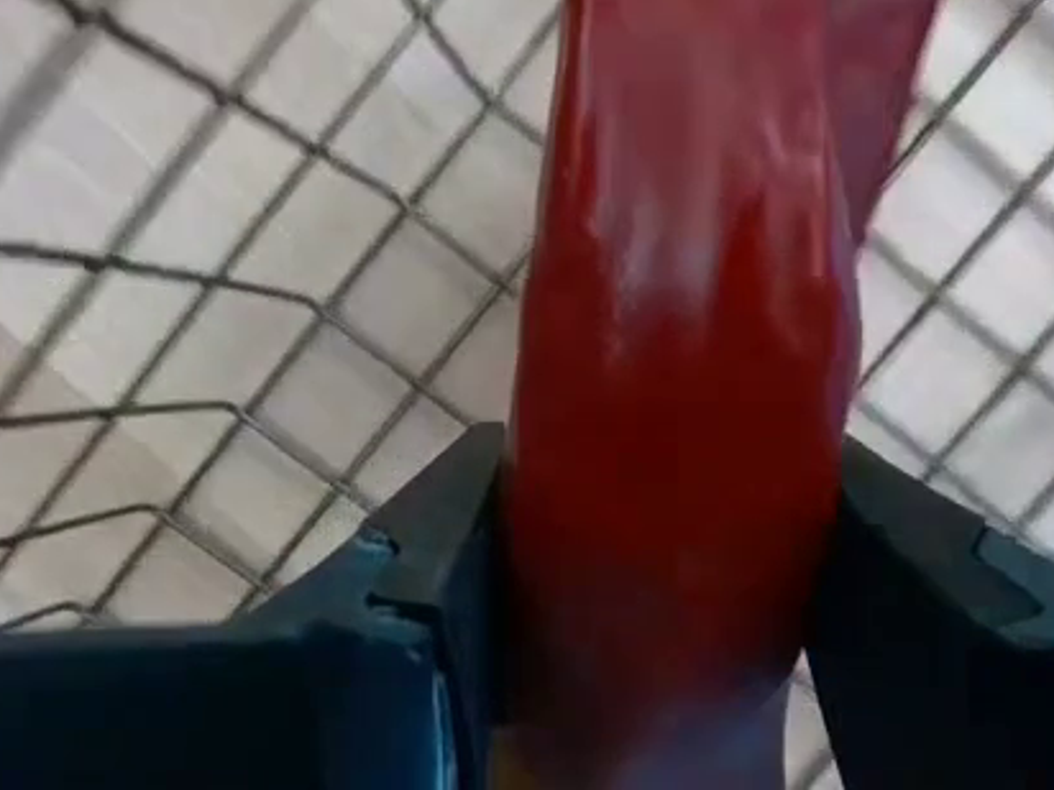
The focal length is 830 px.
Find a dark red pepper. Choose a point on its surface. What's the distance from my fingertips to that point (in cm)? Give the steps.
Where the fingertips would meet: at (634, 468), depth ≈ 10.9 cm
Dark red pepper: at (745, 26), depth ≈ 7.4 cm
Ahead = object depth − fingertip depth = 7.4 − 10.9 = -3.5 cm
Right of the fingertips ≈ 0.7 cm
Down from the fingertips ≈ -4.6 cm
Total distance = √(ahead² + right² + down²) = √((-3.5)² + 0.7² + (-4.6)²) = 5.8 cm
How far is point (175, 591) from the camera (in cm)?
18.8
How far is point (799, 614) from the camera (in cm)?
8.7
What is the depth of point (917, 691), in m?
0.070
